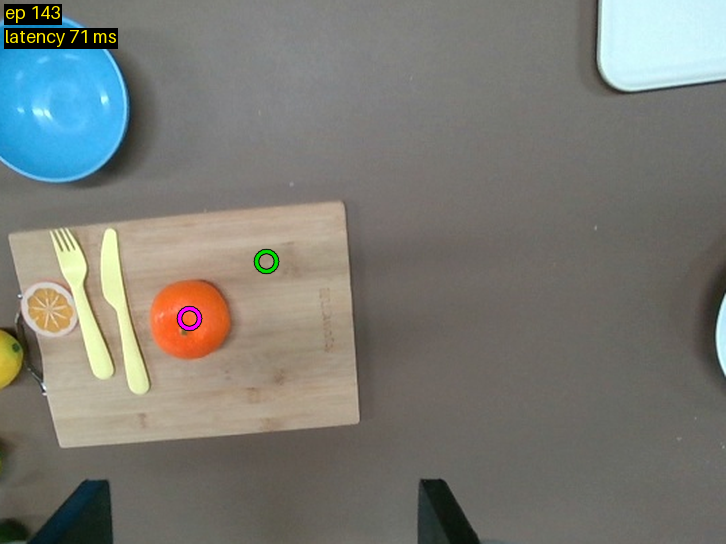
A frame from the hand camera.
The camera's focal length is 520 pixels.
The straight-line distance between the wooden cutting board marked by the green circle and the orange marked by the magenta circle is 0.097 m.
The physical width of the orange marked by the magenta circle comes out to 0.074 m.
